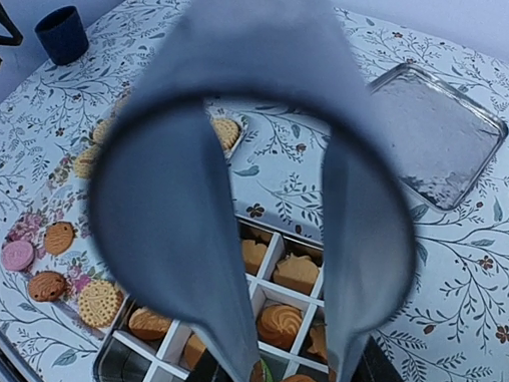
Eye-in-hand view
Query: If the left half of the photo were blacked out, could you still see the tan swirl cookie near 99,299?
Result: no
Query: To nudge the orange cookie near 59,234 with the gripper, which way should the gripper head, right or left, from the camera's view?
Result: left
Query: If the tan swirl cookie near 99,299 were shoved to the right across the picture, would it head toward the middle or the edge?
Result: the middle
